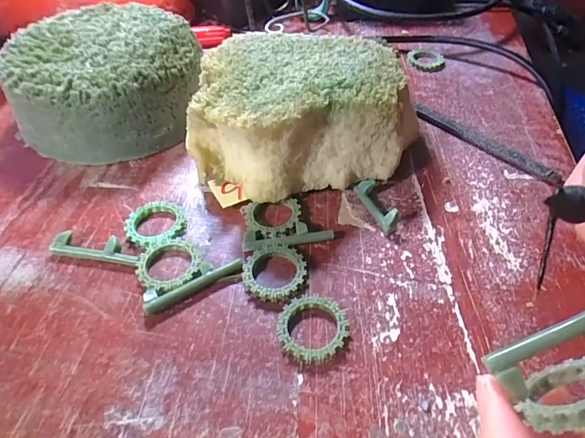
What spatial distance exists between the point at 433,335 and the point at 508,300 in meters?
0.037

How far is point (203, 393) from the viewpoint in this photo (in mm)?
144

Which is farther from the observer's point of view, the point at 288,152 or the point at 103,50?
the point at 103,50

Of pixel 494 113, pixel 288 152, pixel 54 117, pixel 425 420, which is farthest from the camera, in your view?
pixel 494 113

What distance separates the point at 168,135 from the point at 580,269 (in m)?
0.212

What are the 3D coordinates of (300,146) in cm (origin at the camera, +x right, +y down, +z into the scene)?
(0.4, -3.3, 18.4)

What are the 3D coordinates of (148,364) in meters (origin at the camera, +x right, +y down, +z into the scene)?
(-0.051, 0.052, 0.152)

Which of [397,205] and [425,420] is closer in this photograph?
[425,420]

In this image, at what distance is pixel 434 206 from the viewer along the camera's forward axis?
0.194 metres

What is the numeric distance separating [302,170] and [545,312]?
0.119m

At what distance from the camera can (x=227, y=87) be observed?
19.3 cm

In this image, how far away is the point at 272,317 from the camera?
16.1 centimetres

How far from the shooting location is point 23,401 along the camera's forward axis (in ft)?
0.484

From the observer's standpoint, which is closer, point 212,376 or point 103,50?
point 212,376

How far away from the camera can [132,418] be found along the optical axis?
5.56 inches

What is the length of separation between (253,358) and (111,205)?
0.109 metres

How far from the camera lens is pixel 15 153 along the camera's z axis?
237mm

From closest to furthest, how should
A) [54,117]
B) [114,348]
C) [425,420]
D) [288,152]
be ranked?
[425,420]
[114,348]
[288,152]
[54,117]

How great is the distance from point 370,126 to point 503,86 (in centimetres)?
13.8

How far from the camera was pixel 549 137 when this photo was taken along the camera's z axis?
22.3cm

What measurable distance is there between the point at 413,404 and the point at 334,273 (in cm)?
5.9

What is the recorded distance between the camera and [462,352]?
145mm

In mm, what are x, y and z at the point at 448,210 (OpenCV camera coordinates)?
(77, -4, 193)
